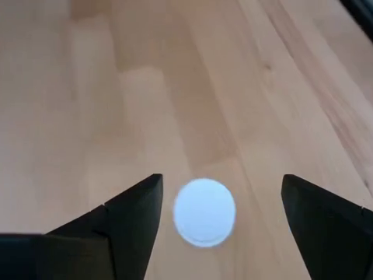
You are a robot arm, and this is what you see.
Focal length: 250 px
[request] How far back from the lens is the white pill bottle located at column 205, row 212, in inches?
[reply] Approximately 5.8 in
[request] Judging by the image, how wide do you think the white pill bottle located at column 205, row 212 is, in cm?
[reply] Approximately 3.6 cm
